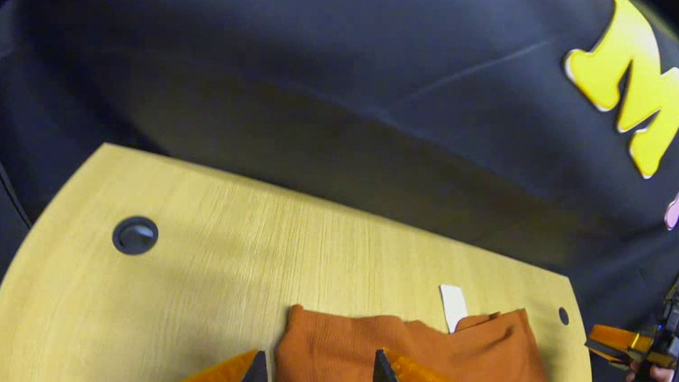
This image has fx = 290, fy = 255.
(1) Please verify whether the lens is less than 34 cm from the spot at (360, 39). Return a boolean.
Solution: True
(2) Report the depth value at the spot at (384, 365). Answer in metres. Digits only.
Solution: 0.110
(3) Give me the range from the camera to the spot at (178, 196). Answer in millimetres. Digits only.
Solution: 349
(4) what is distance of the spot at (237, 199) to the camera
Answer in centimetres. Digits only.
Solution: 38.6
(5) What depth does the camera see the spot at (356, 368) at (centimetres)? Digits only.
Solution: 24.0
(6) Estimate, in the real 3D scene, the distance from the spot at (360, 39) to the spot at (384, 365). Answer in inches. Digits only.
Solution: 11.1
